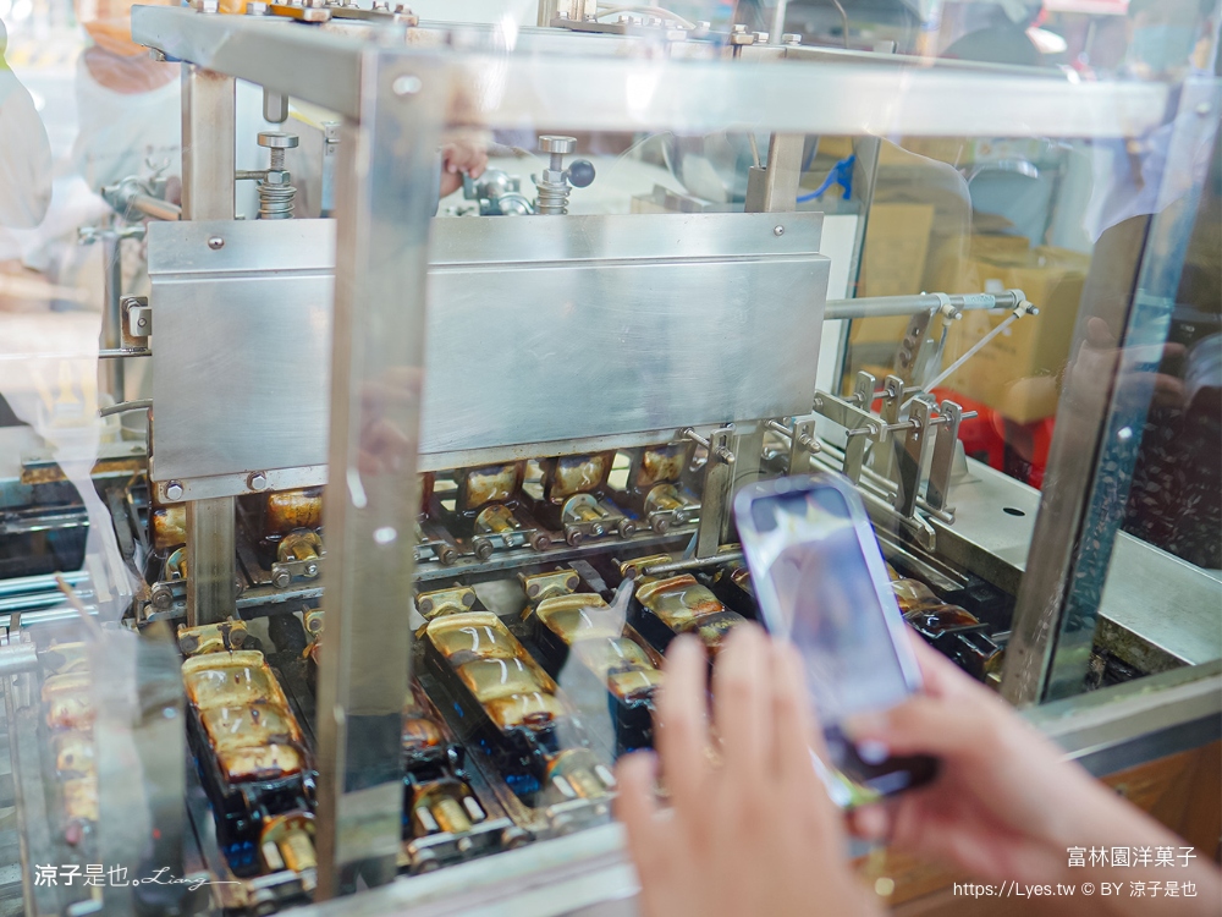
| the vertical metal post at (372, 465) breadth | 0.06 metres |
| the metal pipe at (919, 305) breadth | 0.02 metres |
| the metal pipe at (919, 305) → the brushed metal panel at (486, 331) length | 0.79 metres |
| est. length of the brushed metal panel at (486, 331) | 0.65 metres |
